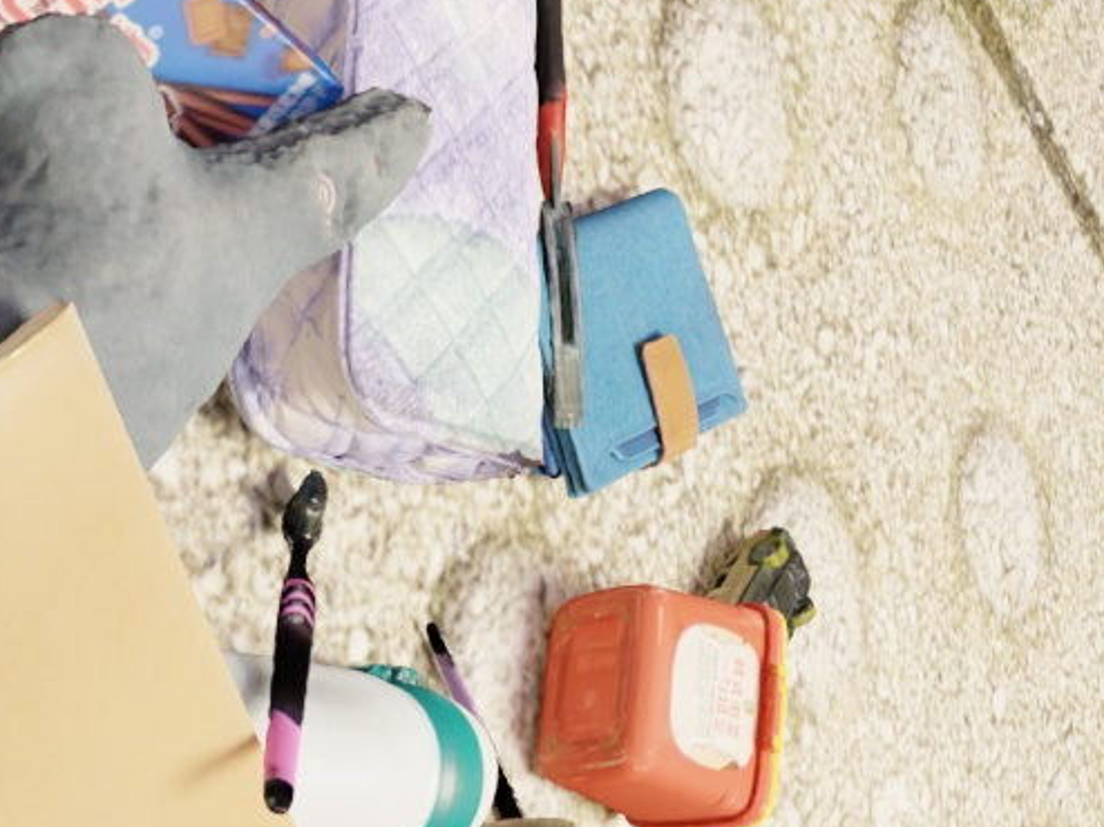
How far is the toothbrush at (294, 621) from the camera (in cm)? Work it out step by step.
Opposite edges: (307, 473), (277, 813)
Real size across the view ≈ 10.4 cm
Size in pixels = √((307 - 277)² + (813 - 473)²) = 341 px
Focal length ≈ 2050 px
Distance = focal length · real size / size in pixels = 2050 · 10.4 / 341 = 62.5 cm
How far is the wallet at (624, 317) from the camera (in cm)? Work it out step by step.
Opposite edges: (643, 192), (643, 468)
Real size across the view ≈ 11.2 cm
Size in pixels = 468 - 192 = 276 px
Distance = focal length · real size / size in pixels = 2050 · 11.2 / 276 = 83.2 cm
